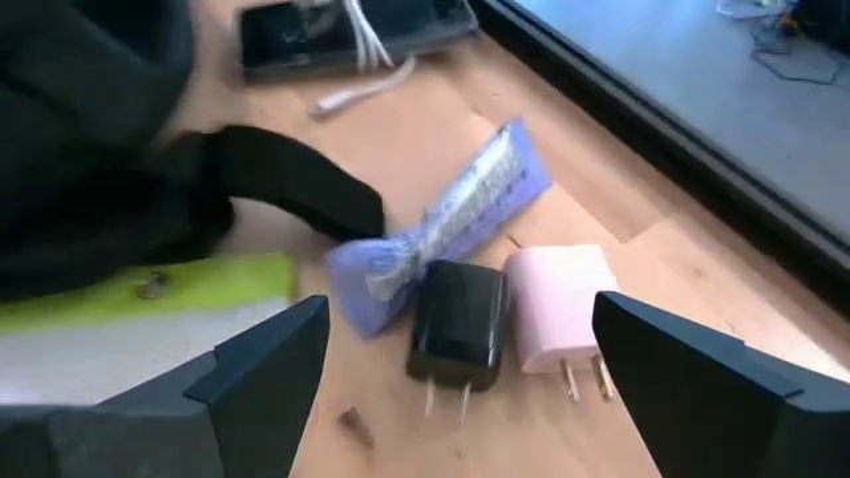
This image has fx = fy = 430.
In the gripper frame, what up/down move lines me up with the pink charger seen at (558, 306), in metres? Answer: Down: 0.022 m.
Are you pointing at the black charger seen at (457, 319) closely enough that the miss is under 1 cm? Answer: No.
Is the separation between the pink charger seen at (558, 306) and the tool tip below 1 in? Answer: No.
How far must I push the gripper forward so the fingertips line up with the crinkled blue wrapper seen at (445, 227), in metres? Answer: Approximately 0.070 m.
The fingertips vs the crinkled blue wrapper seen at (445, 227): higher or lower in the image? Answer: Lower.
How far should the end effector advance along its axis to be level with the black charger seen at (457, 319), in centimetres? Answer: Approximately 3.7 cm.
